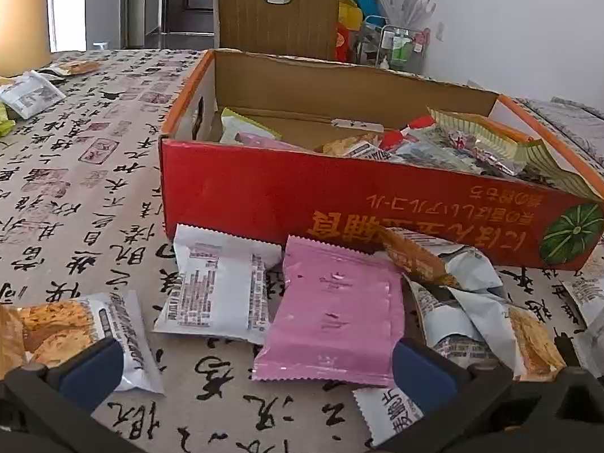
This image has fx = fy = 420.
- In the photo, compared with the cardboard box at pixel (246, 192), is the pink packet at pixel (337, 324) down or up?
- Down.
- What horizontal direction, left or right, takes the cracker packet at pixel (218, 297) to the pink packet at pixel (337, 324) in this picture?
- Right.
- Which horizontal direction does the cardboard box at pixel (246, 192) take toward the pink packet at pixel (337, 324) in this image, right or left?
- Right.
